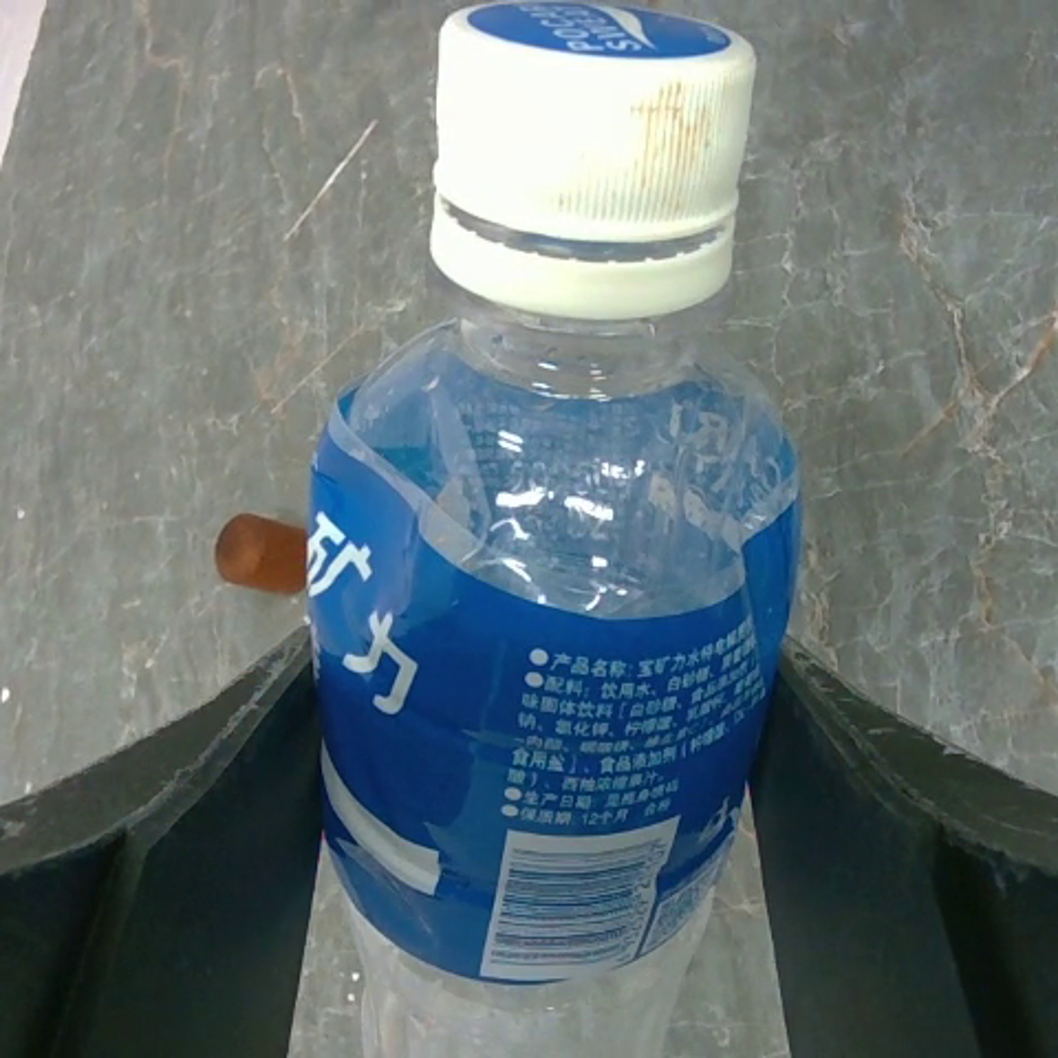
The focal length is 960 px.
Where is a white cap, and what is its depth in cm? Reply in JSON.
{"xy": [591, 89], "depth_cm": 7.8}
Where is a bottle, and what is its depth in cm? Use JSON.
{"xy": [558, 527], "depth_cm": 9.7}
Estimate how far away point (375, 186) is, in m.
0.428
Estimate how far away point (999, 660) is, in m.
0.260
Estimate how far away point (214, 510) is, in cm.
43.5
